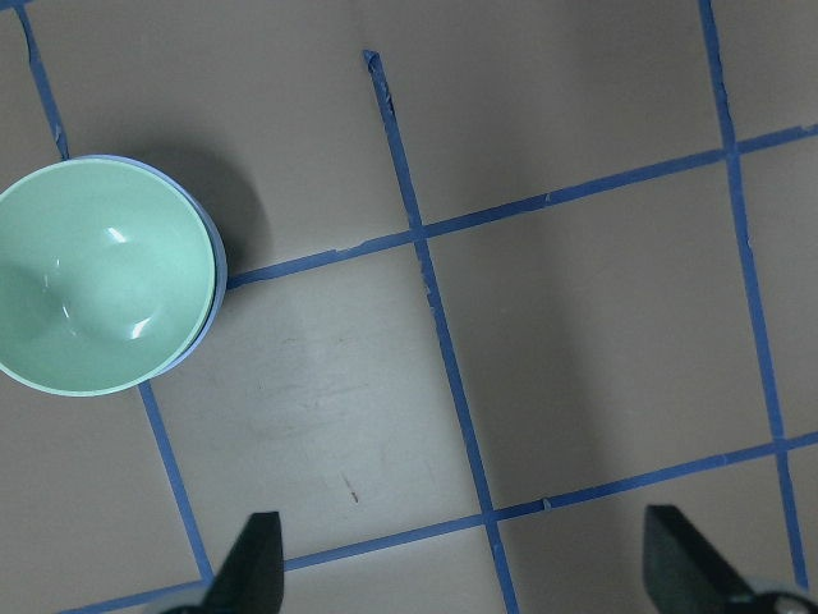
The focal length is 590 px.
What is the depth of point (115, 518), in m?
0.483
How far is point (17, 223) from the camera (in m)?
0.390
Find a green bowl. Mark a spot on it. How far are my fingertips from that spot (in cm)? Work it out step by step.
Where the fingertips would meet: at (458, 521), depth ≈ 16.0 cm
Green bowl: at (109, 267), depth ≈ 44.0 cm
Ahead = object depth − fingertip depth = 44.0 − 16.0 = 28.0 cm
Right of the fingertips ≈ -23.9 cm
Down from the fingertips ≈ -8.7 cm
Distance = √(ahead² + right² + down²) = √(28.0² + (-23.9)² + (-8.7)²) = 37.8 cm
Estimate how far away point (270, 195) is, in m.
0.443
